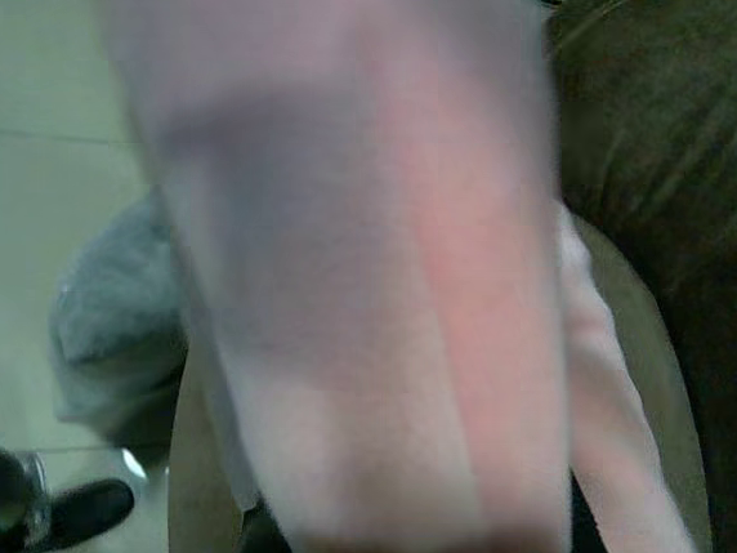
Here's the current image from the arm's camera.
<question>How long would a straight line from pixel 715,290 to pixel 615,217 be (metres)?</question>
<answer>0.128 metres</answer>
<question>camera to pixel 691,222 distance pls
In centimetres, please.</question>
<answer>54.3 centimetres</answer>
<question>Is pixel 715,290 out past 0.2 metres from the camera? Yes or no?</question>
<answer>yes</answer>
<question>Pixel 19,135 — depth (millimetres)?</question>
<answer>907 millimetres</answer>
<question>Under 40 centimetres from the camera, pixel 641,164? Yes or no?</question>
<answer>no</answer>
